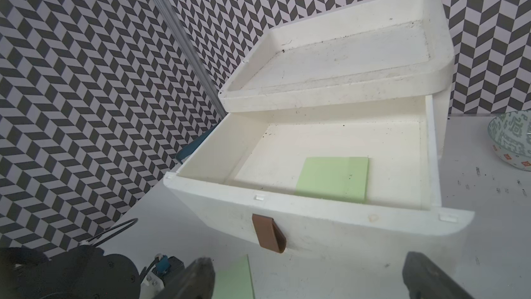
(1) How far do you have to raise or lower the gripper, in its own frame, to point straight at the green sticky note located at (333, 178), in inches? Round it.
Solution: It's 2 inches down.
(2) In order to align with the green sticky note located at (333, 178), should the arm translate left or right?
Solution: That's right.
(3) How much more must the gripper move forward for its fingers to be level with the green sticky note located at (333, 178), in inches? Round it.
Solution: 5 inches along the approach axis.
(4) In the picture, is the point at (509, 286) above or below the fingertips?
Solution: In the picture, the point at (509, 286) is below the fingertips.
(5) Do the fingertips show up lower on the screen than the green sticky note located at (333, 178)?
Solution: Yes.
